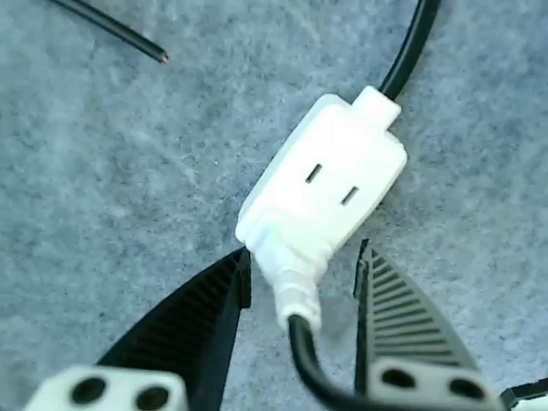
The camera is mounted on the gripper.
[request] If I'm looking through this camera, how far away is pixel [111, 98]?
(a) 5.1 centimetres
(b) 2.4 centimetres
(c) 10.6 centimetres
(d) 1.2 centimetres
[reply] (c)
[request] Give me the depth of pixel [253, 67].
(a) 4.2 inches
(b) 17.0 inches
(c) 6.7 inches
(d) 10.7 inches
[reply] (a)
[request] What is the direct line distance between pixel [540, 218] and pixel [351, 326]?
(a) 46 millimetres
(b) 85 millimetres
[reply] (b)
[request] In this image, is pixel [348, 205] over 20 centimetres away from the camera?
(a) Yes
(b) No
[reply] (b)
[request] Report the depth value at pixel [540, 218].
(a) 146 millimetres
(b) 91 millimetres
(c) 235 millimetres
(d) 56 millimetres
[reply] (a)
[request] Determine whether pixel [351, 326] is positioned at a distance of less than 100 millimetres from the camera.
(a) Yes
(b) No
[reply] (b)
